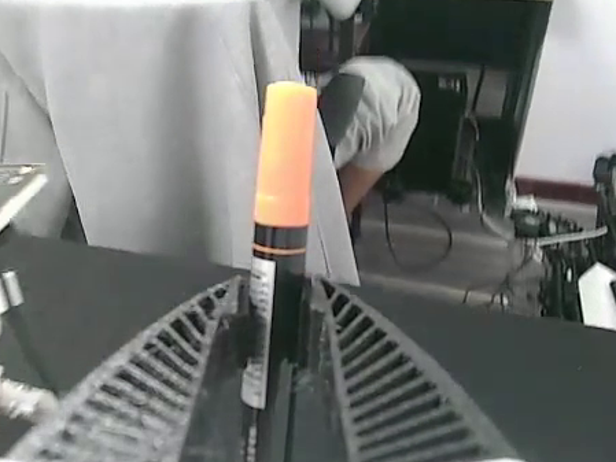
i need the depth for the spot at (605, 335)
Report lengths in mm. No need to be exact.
About 532mm.

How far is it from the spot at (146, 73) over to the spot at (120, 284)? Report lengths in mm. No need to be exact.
About 227mm.

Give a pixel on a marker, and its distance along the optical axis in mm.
(279, 211), 128mm

